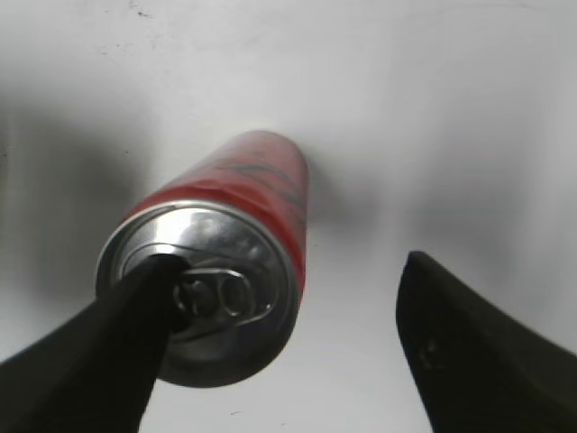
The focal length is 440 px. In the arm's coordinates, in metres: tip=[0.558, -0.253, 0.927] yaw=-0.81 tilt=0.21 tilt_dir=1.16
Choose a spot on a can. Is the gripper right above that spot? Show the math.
Can: pixel (231, 216)
Going straight down, the gripper lands at: (286, 293)
Gap right in the picture ~ -0.015 m
Gap up in the picture ~ 0.021 m
Picture right, in the arm's axes = (cos(yaw), sin(yaw)) = (cos(-0.81), sin(-0.81)) = (0.689, -0.724)
Picture up, in the arm's axes = (-sin(yaw), cos(yaw)) = (0.724, 0.689)
Move = gap right * picture right + gap up * picture up = -0.015 * (0.689, -0.724) + 0.021 * (0.724, 0.689) = (0.005, 0.025) m
Goal = tip + move = (0.558, -0.253) + (0.005, 0.025) = (0.563, -0.228) m
Length of the move = sqrt(0.005**2 + 0.025**2) = 0.025 m
Lined up (within 0.02 m)? 0.025 >= 0.02, so no
